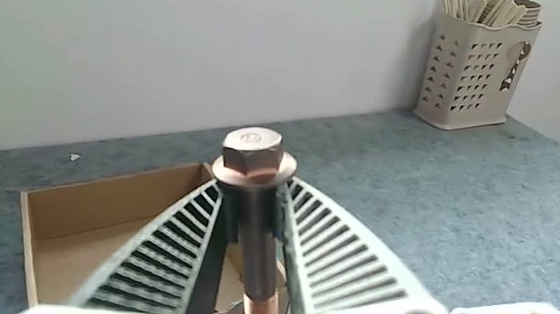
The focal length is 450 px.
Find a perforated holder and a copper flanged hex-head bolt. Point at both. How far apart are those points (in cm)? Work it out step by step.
Perforated holder: pixel (476, 62), depth ≈ 64.8 cm
Copper flanged hex-head bolt: pixel (253, 166), depth ≈ 12.3 cm
Offset across the image ≈ 32.5 cm
Depth offset = 64.8 − 12.3 = 52.5 cm
Distance = √(offset across the image² + depth offset²) = √(32.5² + 52.5²) = 61.7 cm
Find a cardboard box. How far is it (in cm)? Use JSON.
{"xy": [77, 222], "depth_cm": 37.5}
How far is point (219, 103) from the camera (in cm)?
57.3
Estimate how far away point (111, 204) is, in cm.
38.3
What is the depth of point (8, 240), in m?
0.367
